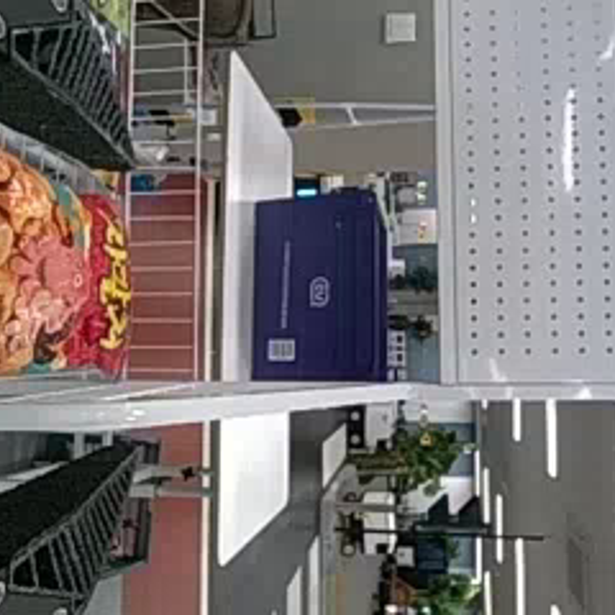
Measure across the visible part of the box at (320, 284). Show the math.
True size ≈ 33.4 cm
Endpoints: (256, 283), (384, 286)
Size in pixels = √((384 - 256)² + (286 - 283)²) = 128 px
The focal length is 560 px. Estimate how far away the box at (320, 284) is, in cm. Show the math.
Distance = focal length × true size / size in pixels = 560 × 33.4 / 128 = 146.1 cm
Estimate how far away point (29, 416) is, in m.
0.301
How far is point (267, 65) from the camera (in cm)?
237.0
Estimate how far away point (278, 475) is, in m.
1.618
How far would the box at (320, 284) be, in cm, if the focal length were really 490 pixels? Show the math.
Distance = focal length × true size / size in pixels = 490 × 33.4 / 128 = 127.9 cm
